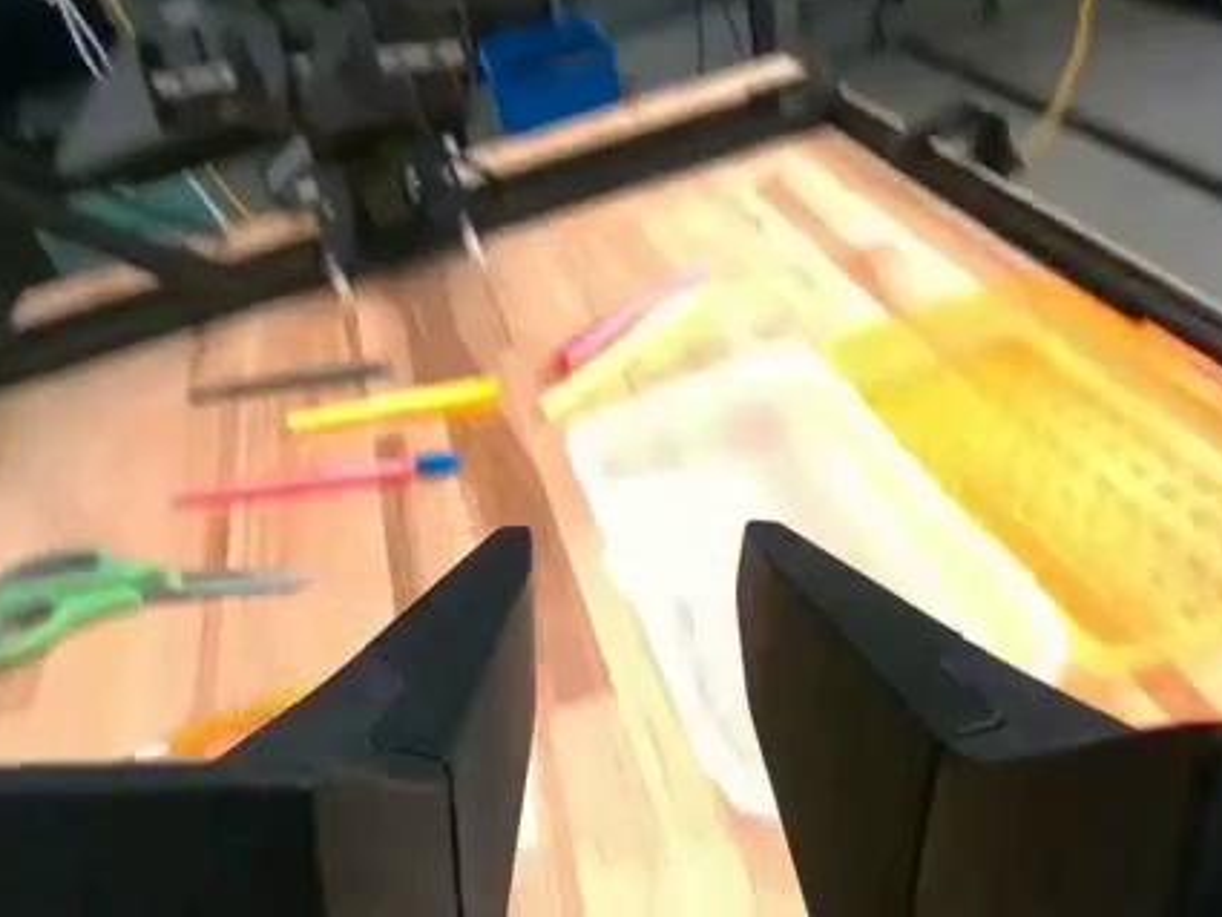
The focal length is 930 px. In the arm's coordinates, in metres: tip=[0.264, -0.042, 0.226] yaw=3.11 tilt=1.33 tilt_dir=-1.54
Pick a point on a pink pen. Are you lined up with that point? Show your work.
Pink pen: pixel (432, 461)
Going straight down, the gripper lands: below the image
Gap right in the image ~ -0.132 m
Gap up in the image ~ 0.328 m
Image right, in the arm's axes = (cos(yaw), sin(yaw)) = (cos(3.11), sin(3.11)) = (-1.000, 0.032)
Image up, in the arm's axes = (-sin(yaw), cos(yaw)) = (-0.032, -1.000)
Move = gap right * image right + gap up * image up = -0.132 * (-1.000, 0.032) + 0.328 * (-0.032, -1.000) = (0.122, -0.332) m
Target = tip + move = (0.264, -0.042) + (0.122, -0.332) = (0.386, -0.374) m
Length of the move = sqrt(0.122**2 + (-0.332)**2) = 0.354 m
Lined up (within 0.02 m)? 0.354 >= 0.02, so no
